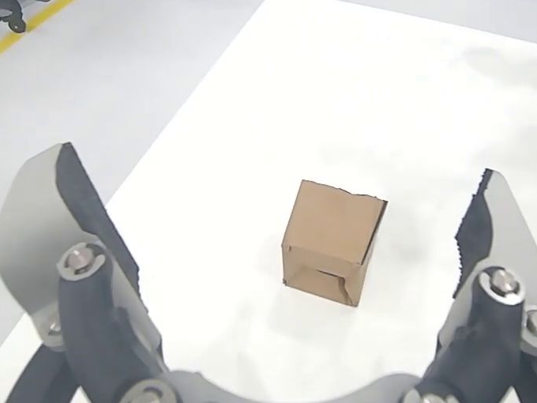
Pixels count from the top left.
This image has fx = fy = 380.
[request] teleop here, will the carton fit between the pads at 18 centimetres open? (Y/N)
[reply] Y
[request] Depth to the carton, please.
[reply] About 32.9 centimetres from the camera.
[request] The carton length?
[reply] around 11.1 centimetres
